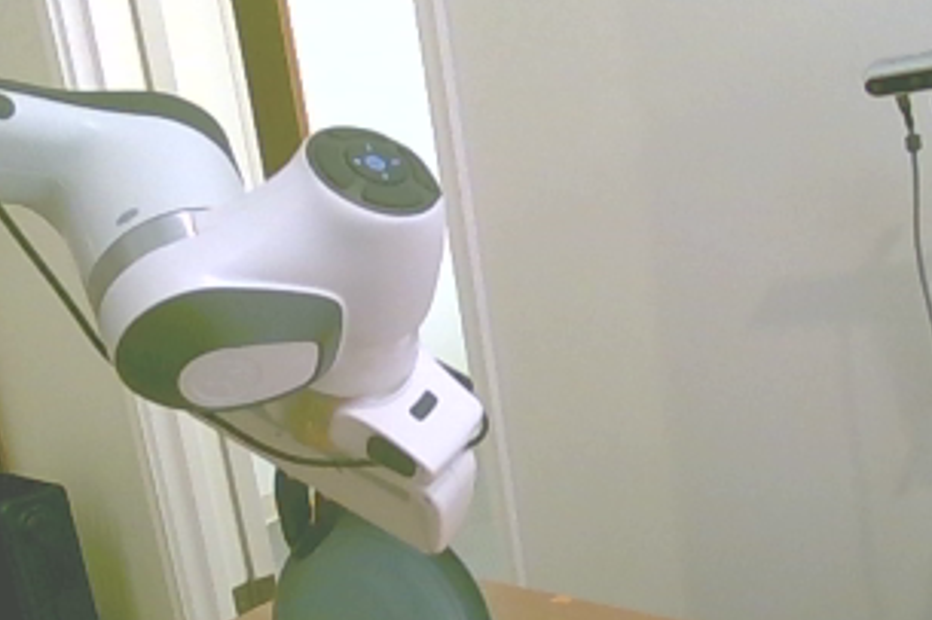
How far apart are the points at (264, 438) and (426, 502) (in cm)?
12.1
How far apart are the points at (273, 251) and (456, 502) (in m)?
0.216
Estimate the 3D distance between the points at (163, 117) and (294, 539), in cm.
31.6
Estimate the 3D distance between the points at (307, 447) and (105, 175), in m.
0.212
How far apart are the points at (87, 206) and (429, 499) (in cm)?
24.6
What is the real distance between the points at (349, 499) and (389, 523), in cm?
3.0
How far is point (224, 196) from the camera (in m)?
0.603
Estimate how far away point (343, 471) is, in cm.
74.0
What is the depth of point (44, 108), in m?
0.586
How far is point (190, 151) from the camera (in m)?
0.613
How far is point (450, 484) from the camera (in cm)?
71.2
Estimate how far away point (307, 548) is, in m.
0.828
